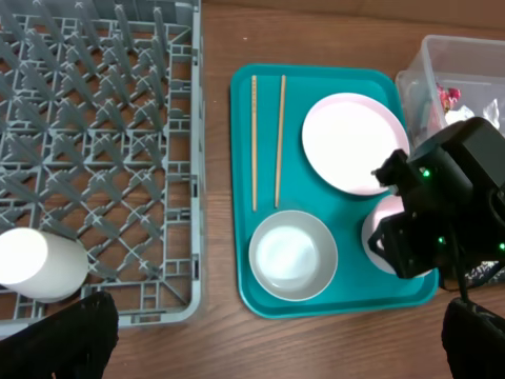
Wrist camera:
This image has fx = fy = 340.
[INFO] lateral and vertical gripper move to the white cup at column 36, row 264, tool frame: 24.0cm left and 13.9cm down
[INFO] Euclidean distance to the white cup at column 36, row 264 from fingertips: 33.9cm
